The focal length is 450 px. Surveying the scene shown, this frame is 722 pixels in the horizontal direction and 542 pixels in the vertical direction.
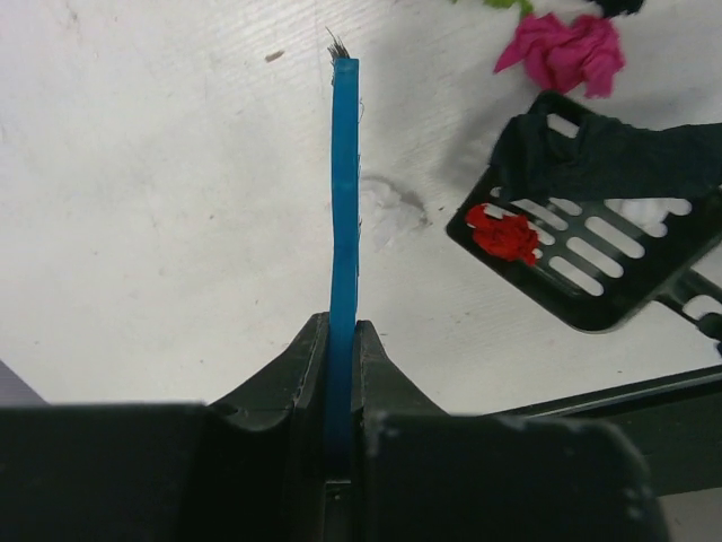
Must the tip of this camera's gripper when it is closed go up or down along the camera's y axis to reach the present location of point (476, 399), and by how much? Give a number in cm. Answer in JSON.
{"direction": "down", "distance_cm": 9.5}

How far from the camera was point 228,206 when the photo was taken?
1.067 feet

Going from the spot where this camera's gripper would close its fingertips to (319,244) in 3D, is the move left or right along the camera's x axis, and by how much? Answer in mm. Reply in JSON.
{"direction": "left", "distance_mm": 24}

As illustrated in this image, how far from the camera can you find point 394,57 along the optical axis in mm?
262

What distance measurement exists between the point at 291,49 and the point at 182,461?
279mm

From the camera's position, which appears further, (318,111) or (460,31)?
(318,111)

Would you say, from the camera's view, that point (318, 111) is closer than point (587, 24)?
No

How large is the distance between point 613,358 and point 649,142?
22.3 cm

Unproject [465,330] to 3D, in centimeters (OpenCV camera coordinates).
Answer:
(8.8, 4.4, 36.5)

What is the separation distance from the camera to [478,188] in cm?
24.7

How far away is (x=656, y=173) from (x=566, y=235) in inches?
2.40

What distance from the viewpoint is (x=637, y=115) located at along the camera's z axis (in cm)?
26.6

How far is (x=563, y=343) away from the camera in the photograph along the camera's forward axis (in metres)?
0.363

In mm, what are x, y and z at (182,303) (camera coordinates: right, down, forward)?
(-151, 23, 378)

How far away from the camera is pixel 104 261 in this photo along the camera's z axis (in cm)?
36.2

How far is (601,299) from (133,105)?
12.55 inches

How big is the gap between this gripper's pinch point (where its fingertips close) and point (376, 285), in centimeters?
20.1

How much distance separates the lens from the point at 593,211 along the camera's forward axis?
0.807ft

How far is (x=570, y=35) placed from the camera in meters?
0.231

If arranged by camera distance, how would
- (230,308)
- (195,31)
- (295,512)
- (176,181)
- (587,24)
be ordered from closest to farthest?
1. (295,512)
2. (587,24)
3. (195,31)
4. (176,181)
5. (230,308)

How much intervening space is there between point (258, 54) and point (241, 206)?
0.103 m

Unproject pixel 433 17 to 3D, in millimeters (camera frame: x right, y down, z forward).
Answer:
(43, -147, 250)

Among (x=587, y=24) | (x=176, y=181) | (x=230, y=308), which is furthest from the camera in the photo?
(x=230, y=308)

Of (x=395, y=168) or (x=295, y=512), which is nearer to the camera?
(x=295, y=512)

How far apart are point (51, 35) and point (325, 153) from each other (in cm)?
18.4

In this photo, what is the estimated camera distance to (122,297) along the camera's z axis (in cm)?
38.1

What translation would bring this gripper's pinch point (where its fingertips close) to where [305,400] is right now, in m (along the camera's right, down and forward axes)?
(-0.005, 0.006, -0.067)
